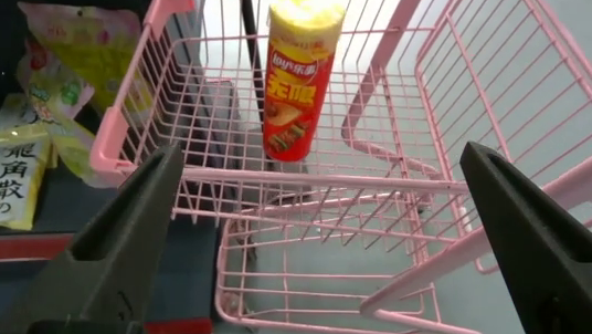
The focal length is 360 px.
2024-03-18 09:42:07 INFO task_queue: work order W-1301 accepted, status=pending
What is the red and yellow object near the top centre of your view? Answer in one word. Canister
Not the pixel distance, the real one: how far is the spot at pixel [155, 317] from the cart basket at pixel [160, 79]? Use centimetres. 54
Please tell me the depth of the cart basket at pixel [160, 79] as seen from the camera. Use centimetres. 50
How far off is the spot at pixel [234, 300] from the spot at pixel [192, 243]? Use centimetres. 17
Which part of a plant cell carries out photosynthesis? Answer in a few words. The chloroplast
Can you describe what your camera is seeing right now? I'm looking at a pink wire cart with an upper and a lower basket, and a red and yellow snack canister stands in the upper one. On the left, some yellow and green packets sit on a dark shelf with a red edge. Two dark gripper fingers show at the left and right sides of the view.
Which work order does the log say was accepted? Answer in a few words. W-1301
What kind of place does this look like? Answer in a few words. A shop or snack display
